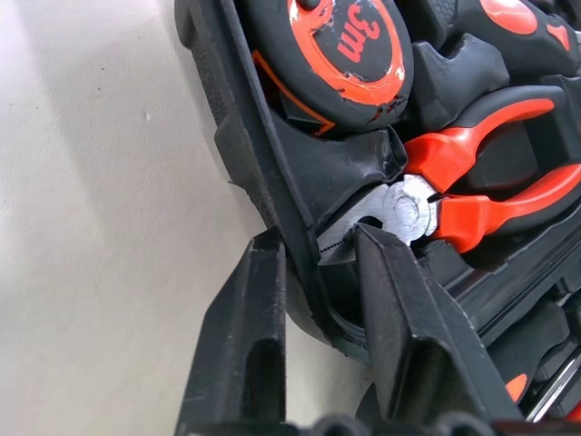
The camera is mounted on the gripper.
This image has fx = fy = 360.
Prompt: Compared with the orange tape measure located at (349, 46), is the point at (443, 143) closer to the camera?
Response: No

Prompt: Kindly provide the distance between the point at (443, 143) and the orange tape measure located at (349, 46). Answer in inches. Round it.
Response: 2 inches

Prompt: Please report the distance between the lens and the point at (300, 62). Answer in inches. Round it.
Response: 3 inches

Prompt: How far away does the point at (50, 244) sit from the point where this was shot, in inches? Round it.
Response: 4 inches

